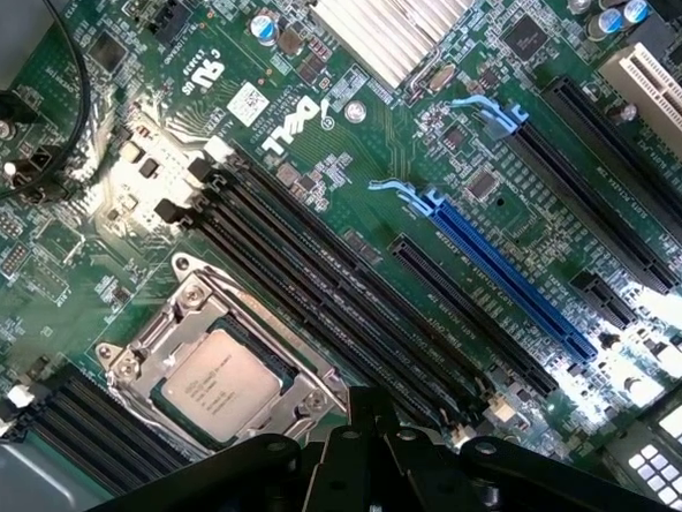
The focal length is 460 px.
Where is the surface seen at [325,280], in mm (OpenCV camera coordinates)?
(-6, 10, 182)

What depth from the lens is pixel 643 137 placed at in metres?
0.17

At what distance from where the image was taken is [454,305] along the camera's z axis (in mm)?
179

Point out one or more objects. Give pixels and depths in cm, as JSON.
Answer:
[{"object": "cpu", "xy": [217, 383], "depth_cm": 18.9}, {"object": "green motherboard", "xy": [345, 153], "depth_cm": 17.6}, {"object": "finned heatsink", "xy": [396, 20], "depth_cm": 15.9}, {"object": "metal-framed socket", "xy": [150, 353], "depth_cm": 19.0}]

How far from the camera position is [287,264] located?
0.594 ft

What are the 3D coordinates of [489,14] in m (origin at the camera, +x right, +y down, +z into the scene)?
(0.053, -0.087, 0.164)

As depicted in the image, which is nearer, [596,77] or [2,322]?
[596,77]

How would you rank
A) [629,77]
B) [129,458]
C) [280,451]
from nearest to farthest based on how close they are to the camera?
[280,451]
[629,77]
[129,458]

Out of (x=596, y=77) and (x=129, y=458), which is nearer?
(x=596, y=77)

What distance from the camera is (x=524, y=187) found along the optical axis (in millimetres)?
177

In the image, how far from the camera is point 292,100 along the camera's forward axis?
173mm

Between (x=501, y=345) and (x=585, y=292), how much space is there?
0.123ft

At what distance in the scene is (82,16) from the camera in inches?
6.64

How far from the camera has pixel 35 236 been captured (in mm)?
188

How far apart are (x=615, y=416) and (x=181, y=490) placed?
0.620 feet

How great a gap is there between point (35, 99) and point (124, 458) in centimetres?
15.8

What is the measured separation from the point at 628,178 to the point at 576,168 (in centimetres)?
1.8

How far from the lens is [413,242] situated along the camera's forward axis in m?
0.18
